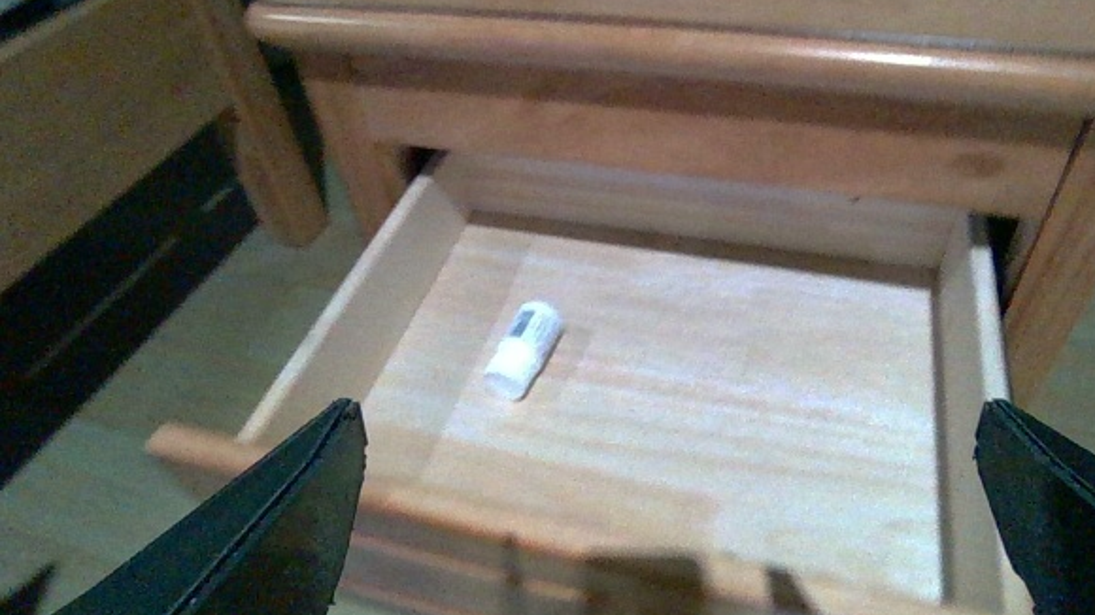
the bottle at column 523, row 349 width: 3 centimeters
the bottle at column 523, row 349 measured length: 6 centimeters
